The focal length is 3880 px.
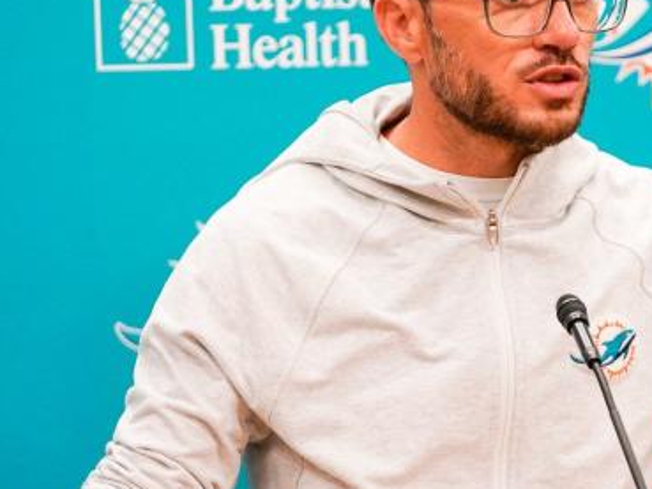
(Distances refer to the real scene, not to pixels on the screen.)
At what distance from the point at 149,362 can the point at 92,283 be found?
0.82 m

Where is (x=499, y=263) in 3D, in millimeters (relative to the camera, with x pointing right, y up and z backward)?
(224, -25, -5020)

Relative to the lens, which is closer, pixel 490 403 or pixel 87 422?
pixel 490 403

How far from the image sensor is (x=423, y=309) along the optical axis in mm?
4973

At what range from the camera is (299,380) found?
16.1 ft

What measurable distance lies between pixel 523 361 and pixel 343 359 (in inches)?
9.1

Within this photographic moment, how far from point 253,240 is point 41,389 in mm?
844

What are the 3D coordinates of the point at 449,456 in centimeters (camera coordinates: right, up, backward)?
(16, -27, -489)

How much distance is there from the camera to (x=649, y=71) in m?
6.04

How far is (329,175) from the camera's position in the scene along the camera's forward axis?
516cm

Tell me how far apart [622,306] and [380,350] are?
373mm

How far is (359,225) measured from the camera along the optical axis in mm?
5038

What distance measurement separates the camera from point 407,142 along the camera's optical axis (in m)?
5.25

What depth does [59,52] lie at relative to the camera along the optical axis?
5.76 metres

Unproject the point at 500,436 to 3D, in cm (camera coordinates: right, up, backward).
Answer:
(22, -24, -490)

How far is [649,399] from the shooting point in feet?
16.7

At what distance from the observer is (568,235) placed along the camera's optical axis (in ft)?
16.8

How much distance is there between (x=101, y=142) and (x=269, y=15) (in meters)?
0.33

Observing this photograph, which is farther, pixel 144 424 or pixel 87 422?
pixel 87 422

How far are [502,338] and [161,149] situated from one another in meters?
1.02

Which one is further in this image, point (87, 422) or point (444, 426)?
point (87, 422)
